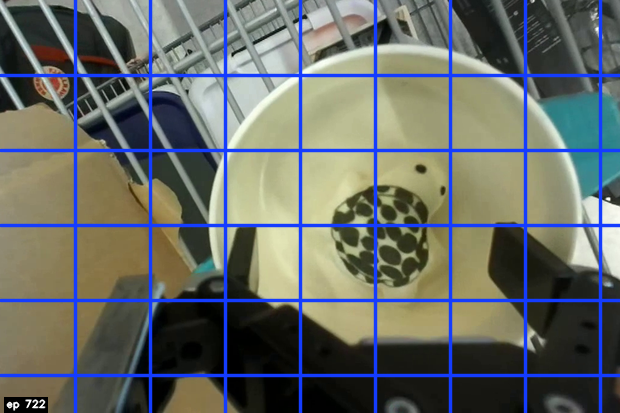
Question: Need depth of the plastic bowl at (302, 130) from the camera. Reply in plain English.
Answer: Roughly 181 millimetres.

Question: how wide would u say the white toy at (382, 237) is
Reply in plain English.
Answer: 46 millimetres

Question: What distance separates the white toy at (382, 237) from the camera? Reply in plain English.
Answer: Close to 203 millimetres.

